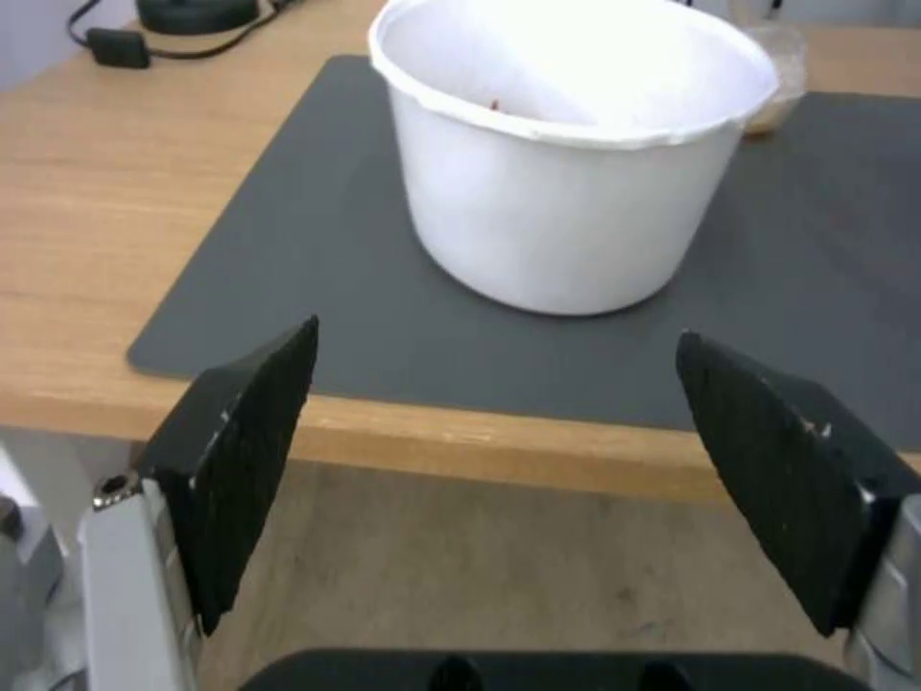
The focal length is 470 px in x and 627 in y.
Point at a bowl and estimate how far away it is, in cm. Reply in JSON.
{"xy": [567, 219], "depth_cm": 22.1}
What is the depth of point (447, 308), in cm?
27.0
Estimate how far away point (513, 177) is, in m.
0.212
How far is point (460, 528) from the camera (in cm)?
108.4
